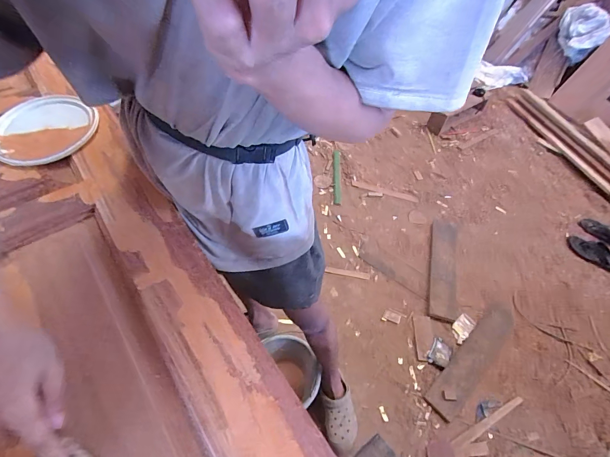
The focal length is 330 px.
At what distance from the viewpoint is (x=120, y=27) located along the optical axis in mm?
257

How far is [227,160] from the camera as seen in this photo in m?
0.442

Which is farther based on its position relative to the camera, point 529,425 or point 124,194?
point 529,425

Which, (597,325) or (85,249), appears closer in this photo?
(85,249)

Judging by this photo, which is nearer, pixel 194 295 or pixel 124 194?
pixel 194 295

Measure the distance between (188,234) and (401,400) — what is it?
3.470 feet

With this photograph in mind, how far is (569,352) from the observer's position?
4.469 feet

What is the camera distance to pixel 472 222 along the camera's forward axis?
1.794 meters

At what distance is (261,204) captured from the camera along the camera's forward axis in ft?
1.613

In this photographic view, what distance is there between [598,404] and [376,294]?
35.63 inches

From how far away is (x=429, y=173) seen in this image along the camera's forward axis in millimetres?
1987

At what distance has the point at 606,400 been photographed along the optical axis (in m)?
1.259

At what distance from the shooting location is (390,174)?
6.365 ft

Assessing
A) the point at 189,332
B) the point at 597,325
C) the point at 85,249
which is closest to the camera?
the point at 189,332

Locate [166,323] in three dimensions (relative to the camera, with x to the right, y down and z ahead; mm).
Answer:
(-180, 123, 433)

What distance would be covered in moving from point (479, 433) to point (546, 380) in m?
0.396

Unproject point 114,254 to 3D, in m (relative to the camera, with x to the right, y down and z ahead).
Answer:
(-0.281, 0.038, 0.492)

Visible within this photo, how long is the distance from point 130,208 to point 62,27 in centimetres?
31.9

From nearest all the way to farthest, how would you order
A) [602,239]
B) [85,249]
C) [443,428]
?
[85,249] → [443,428] → [602,239]

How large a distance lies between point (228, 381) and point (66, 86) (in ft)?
2.243

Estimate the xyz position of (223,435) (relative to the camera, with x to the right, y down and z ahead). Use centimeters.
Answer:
(-8.9, 22.7, 36.6)

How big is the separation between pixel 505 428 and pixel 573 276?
0.886m

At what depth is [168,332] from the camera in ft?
1.403
